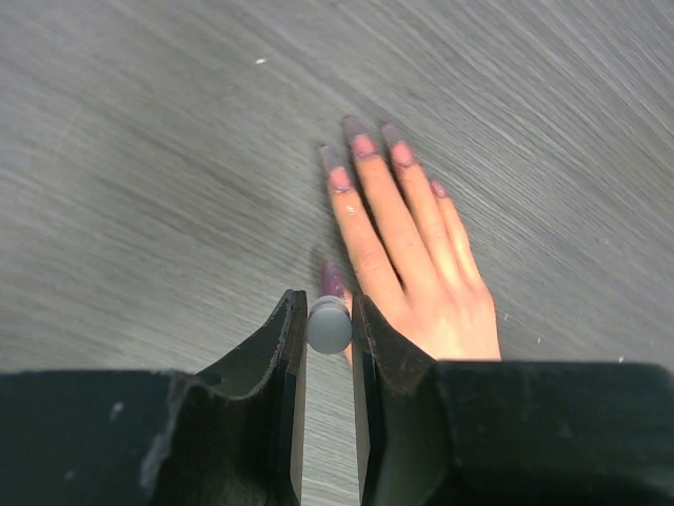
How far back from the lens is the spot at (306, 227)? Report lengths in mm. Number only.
211
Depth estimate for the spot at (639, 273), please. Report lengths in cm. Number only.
28.4
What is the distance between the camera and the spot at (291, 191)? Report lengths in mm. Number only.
204
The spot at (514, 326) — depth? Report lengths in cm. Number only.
26.3
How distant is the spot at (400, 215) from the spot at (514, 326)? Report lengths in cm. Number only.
12.2
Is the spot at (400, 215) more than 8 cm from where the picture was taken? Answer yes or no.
Yes
